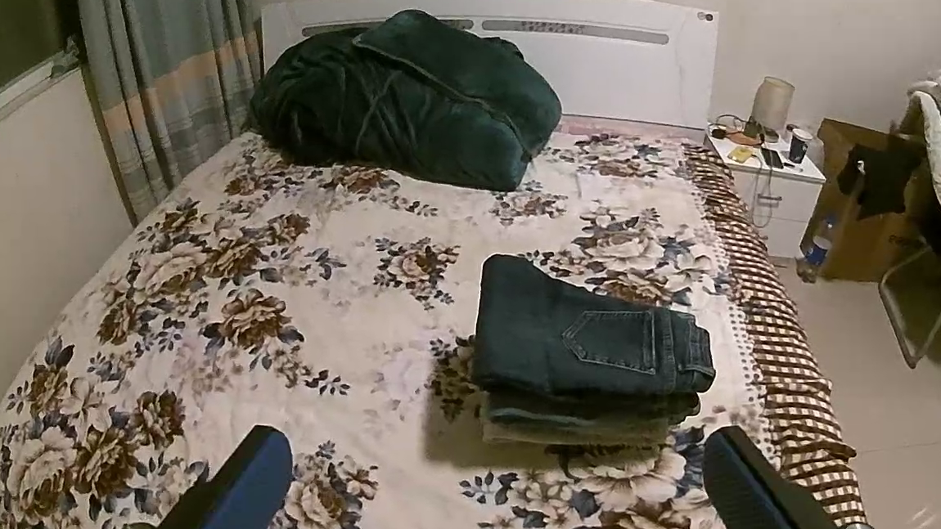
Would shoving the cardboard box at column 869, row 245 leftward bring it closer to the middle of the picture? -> yes
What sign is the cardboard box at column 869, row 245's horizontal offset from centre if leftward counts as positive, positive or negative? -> negative
